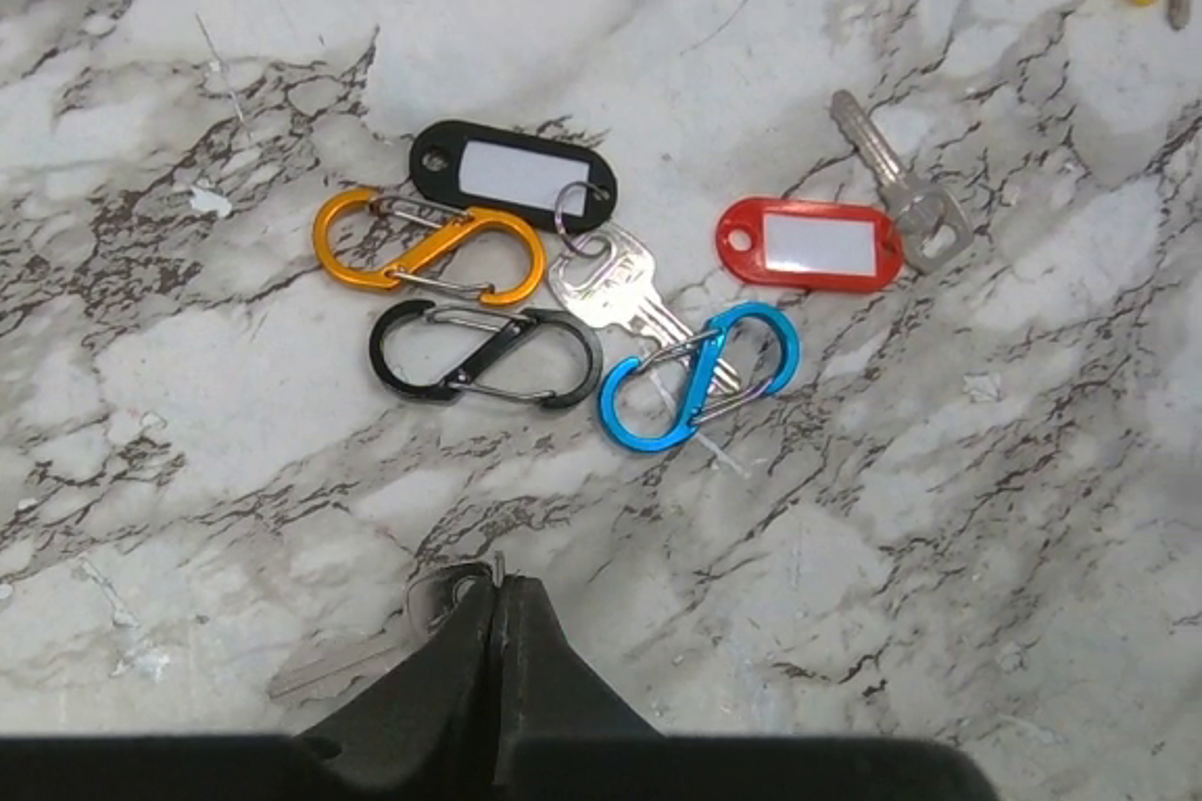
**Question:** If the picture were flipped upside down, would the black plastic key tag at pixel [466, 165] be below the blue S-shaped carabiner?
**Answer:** yes

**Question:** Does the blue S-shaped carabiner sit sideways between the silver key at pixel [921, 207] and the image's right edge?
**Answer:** no

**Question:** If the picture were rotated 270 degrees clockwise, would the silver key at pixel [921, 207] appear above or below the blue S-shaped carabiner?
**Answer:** above

